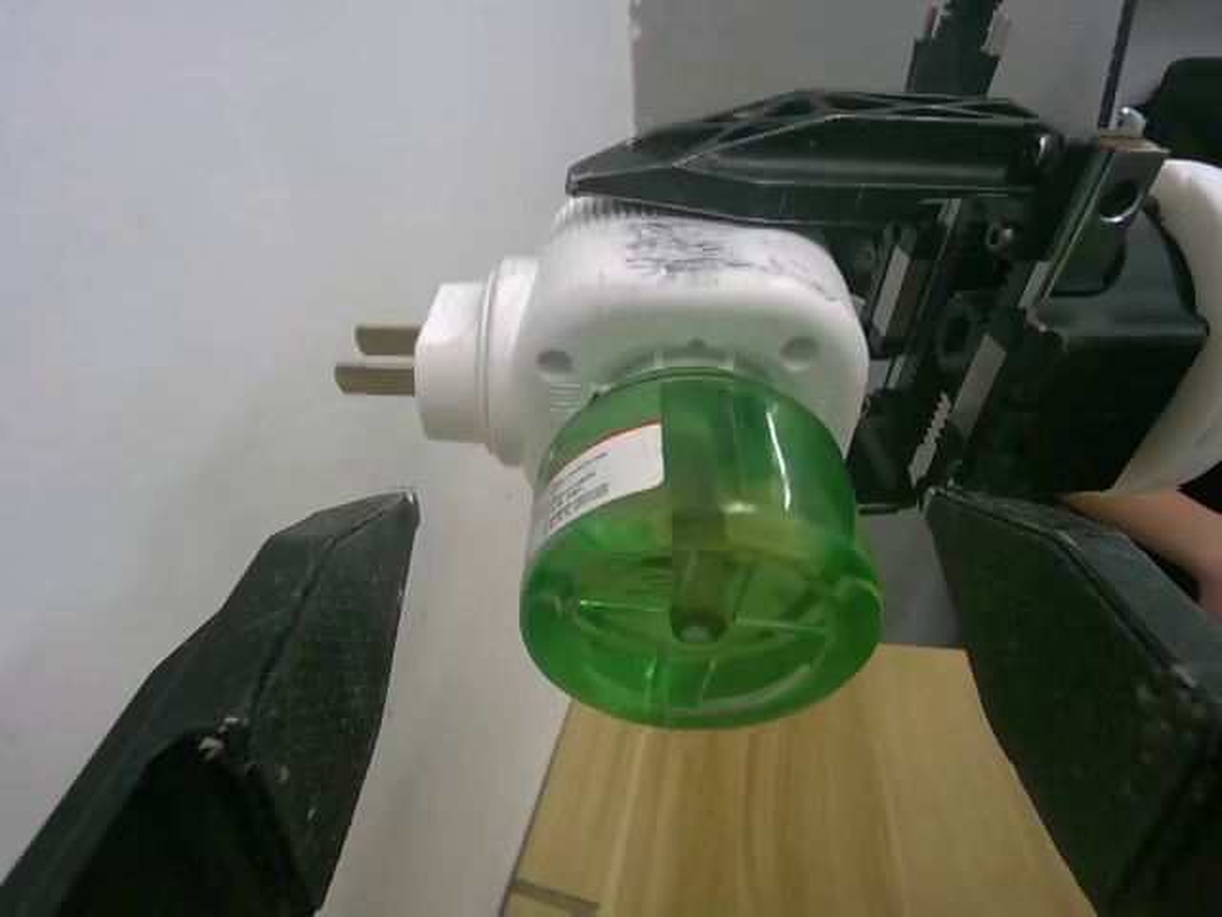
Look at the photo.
What's the green liquid bottle's width? Give it in centimetres. Leave out the unit. 3.7
How far away from the viewer does the green liquid bottle sit? Give it in centimetres. Leave out the unit. 8.1
